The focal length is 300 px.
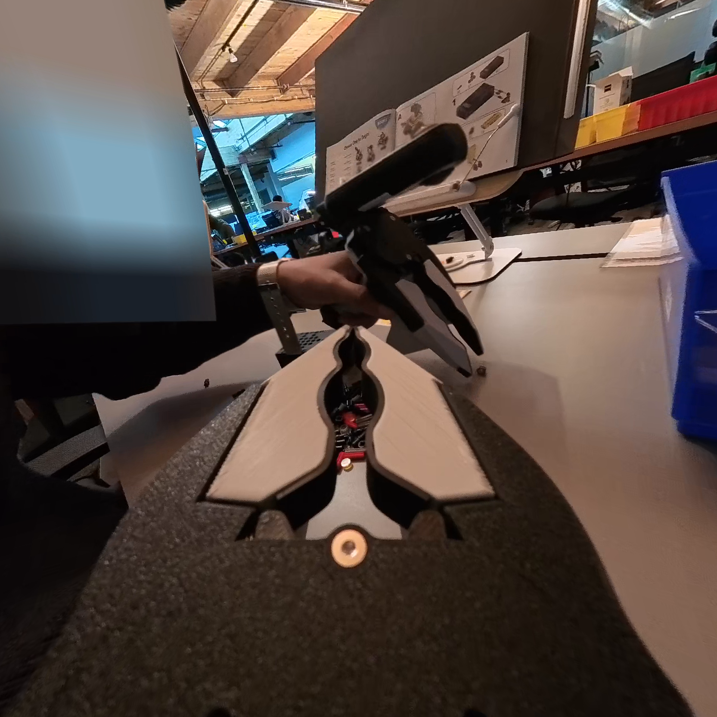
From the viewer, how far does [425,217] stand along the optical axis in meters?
2.053

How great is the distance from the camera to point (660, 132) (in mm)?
1102

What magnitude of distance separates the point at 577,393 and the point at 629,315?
134 millimetres

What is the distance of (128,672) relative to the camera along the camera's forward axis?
0.129 ft

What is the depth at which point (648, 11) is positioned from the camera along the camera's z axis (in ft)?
13.372

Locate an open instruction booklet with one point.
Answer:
[427, 128]

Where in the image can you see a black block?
[306, 341]

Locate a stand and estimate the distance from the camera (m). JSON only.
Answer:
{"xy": [489, 264], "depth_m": 0.517}

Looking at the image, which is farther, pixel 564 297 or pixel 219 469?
pixel 564 297

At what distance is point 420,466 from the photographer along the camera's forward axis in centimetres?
7.1

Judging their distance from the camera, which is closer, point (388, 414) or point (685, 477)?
point (388, 414)

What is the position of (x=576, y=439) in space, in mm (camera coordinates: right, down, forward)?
(138, 52, 191)

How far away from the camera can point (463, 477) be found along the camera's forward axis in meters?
0.069

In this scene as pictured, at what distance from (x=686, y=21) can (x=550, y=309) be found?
680.8 cm

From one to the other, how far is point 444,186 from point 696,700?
449 mm

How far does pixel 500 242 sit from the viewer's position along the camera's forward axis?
0.626m

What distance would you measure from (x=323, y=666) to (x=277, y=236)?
3.562m

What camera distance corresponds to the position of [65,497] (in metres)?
0.260

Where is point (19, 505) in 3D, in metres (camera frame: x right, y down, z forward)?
(-0.259, 0.112, 0.229)

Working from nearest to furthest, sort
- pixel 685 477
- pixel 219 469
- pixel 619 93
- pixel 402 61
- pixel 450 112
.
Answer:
pixel 219 469 → pixel 685 477 → pixel 450 112 → pixel 402 61 → pixel 619 93
